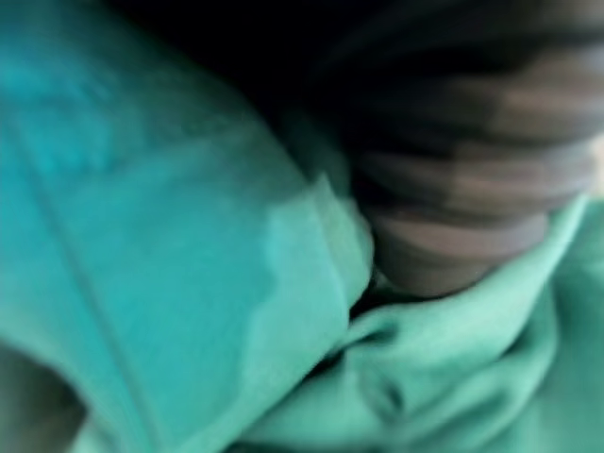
**I'd like the distance from the camera to point [546, 187]. (in cm) No need to be exact. Leave out the unit.**
6

**How far away does point [440, 150] sit from the point where this was shot (cm)? No need to be exact. Leave out the unit.**
6

**Which object, point [252, 130] or point [8, 169], has more distance to the camera?**
point [252, 130]

**What's the camera's distance to point [447, 232] (cm)? No need to be exact. Leave out the unit.**
7

**quick q: point [448, 45] under 3 cm from the cam?**
no

**How much is the distance from point [8, 169] to point [448, 45] (cm)? No need to be exact. Leave out the unit.**
8

